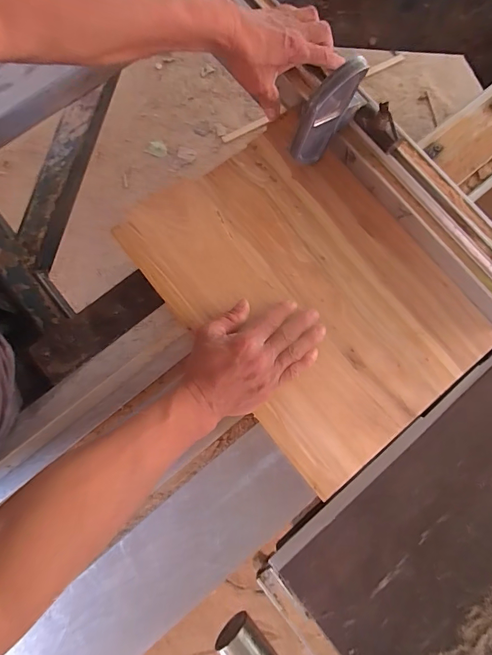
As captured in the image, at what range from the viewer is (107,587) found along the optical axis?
0.464 metres

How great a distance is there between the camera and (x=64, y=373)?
497 mm

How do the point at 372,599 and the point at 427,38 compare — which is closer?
the point at 372,599

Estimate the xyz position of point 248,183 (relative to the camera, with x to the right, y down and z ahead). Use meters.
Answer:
(0.008, -0.195, 0.497)

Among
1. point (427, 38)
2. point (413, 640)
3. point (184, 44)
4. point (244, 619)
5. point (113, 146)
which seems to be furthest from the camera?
point (113, 146)

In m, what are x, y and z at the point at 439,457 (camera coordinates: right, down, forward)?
(0.243, 0.158, 0.454)

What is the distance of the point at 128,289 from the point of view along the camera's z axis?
51.4 centimetres

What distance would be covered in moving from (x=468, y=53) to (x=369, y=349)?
1.198 meters

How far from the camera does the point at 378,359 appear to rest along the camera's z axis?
453mm

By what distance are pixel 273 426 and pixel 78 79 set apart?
0.588m

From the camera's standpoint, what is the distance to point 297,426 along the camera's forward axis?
0.448 meters

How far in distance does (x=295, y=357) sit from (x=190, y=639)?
120.6 centimetres

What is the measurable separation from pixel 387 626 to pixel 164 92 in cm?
176.3

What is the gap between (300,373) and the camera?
17.45 inches

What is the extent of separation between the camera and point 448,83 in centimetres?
159.0

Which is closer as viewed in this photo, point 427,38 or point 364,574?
point 364,574

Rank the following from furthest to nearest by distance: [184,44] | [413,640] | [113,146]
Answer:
[113,146]
[413,640]
[184,44]

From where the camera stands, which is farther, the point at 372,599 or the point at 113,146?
the point at 113,146

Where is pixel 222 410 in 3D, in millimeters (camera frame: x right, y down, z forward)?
(-21, 91, 439)

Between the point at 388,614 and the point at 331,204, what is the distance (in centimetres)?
49.1

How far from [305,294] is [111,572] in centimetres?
39.0

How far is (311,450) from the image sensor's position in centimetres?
44.3

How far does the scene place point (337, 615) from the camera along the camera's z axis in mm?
441
